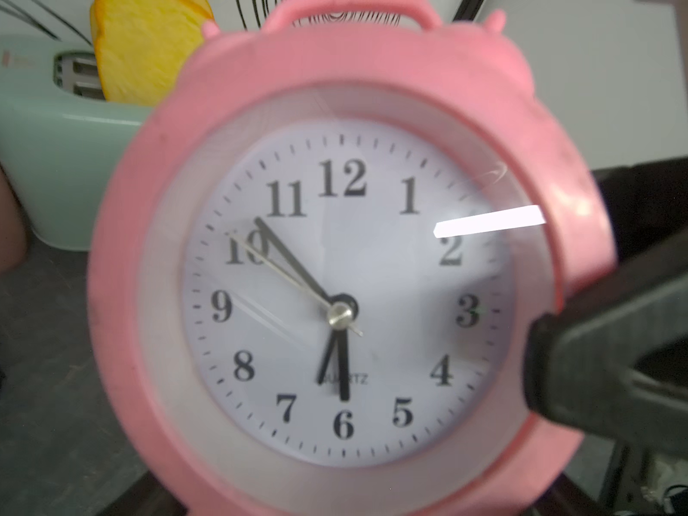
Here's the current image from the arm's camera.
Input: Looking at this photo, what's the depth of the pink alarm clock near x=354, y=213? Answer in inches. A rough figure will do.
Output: About 3 in.
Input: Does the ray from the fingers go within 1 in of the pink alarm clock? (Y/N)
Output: N.
